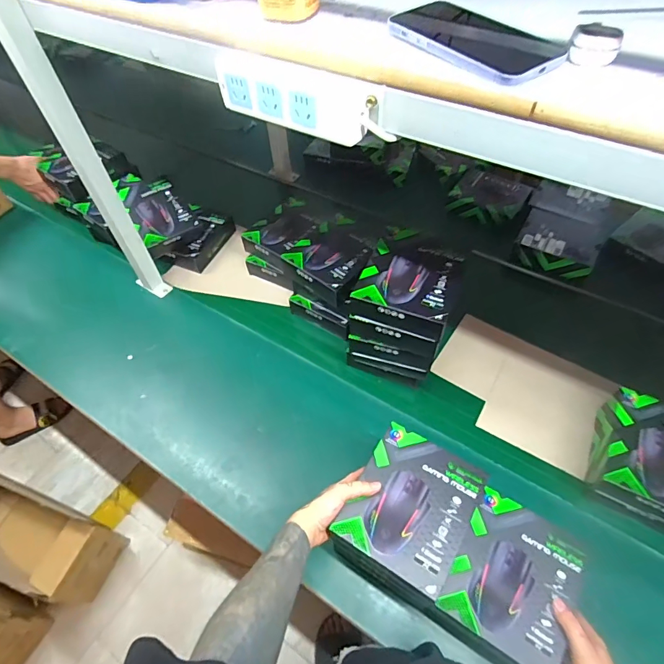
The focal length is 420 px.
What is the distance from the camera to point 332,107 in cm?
40.5

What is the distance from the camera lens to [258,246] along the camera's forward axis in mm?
983

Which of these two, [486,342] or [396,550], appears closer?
[396,550]

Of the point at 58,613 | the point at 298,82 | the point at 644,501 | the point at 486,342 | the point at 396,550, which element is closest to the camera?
the point at 298,82

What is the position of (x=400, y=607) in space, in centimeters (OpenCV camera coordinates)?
(10.4, 41.9, 63.8)

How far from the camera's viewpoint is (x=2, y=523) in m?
1.276

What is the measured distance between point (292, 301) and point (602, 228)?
0.753 metres

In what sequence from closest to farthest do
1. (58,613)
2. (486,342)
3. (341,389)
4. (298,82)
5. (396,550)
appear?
(298,82) → (396,550) → (341,389) → (486,342) → (58,613)

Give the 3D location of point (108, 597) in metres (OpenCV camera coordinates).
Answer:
(-0.679, 0.808, 1.273)

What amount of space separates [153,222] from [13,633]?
1114mm

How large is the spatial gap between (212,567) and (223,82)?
1.395 m

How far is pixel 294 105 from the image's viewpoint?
419mm

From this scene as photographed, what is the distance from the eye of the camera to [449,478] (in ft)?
1.946

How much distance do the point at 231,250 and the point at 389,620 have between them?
2.890ft

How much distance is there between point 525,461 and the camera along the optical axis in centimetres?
76.1

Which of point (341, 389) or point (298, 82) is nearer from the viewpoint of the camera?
point (298, 82)

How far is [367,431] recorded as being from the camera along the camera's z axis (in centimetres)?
79.4

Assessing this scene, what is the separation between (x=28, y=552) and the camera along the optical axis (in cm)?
125.1

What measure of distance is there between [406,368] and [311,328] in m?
0.291

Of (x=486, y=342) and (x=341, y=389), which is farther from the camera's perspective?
(x=486, y=342)

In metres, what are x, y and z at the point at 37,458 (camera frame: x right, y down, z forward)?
(-1.066, 0.456, 1.515)

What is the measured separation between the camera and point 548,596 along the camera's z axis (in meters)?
0.549

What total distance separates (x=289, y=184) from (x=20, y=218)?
31.30 inches
